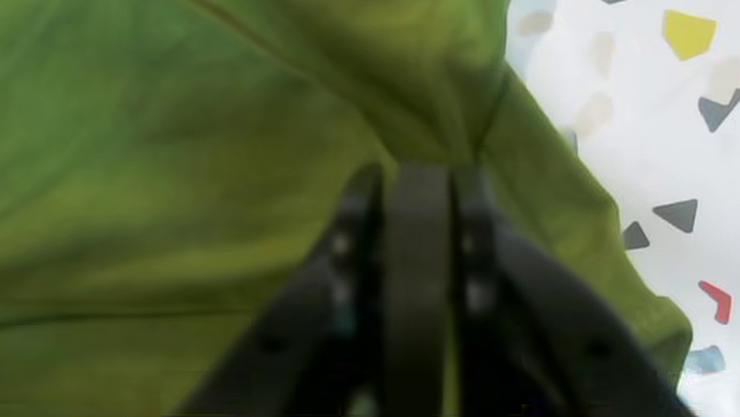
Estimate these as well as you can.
Of the spot at pixel (26, 268) and the spot at pixel (554, 312), which sits deeper in the scene?
The spot at pixel (26, 268).
which one is more distant the spot at pixel (254, 107) or the spot at pixel (408, 234)
The spot at pixel (254, 107).
What distance separates the spot at pixel (158, 99) from the camera?
~178 mm.
